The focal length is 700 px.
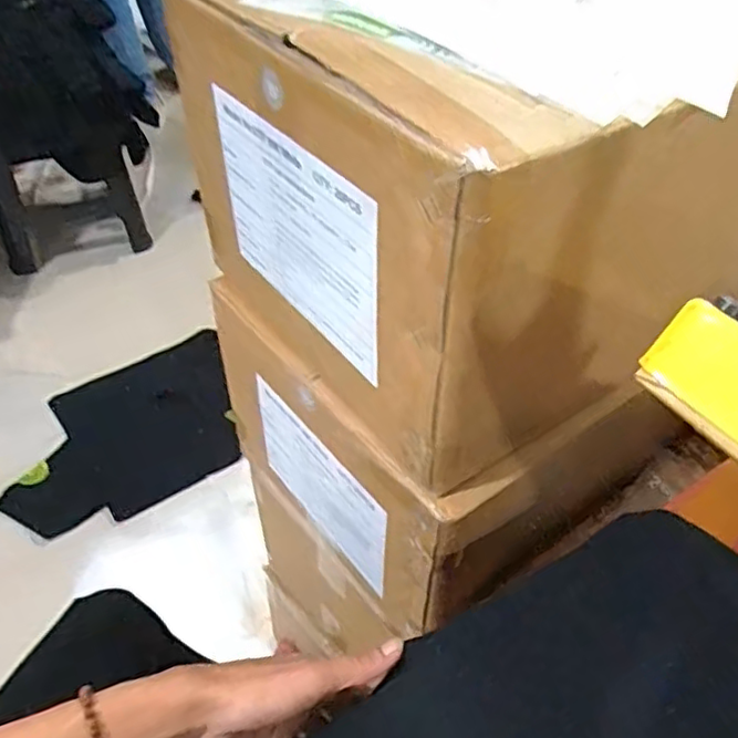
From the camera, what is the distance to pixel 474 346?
0.409m

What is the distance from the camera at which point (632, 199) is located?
0.410 meters

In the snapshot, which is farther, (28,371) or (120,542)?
(28,371)

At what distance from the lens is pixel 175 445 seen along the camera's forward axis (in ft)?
4.880

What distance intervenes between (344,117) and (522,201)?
4.50 inches

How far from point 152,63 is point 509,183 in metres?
2.597

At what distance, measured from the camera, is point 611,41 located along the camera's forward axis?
0.613 m

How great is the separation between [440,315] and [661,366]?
15.5 cm

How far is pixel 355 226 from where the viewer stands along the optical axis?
429 millimetres

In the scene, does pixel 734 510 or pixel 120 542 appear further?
pixel 120 542

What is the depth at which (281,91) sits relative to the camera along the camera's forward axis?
17.12 inches

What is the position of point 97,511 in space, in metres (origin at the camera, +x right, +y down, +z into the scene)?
(-0.541, 0.288, 1.415)

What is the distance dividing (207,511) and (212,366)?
1.055 ft

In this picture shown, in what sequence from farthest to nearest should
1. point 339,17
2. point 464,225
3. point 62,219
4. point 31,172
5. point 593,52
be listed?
point 31,172 → point 62,219 → point 593,52 → point 339,17 → point 464,225

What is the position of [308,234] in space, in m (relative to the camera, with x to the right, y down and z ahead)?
(-0.042, -0.094, 0.497)

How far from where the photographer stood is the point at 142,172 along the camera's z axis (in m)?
1.884

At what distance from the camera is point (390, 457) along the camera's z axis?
0.520 m

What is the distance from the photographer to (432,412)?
0.456 metres

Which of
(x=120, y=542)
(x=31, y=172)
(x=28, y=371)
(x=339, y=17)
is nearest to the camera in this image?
(x=339, y=17)

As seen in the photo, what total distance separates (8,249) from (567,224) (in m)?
1.804

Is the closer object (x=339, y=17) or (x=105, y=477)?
(x=339, y=17)

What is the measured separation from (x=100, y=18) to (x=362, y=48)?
163.7cm

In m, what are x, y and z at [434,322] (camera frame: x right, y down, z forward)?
(0.038, -0.027, 0.403)
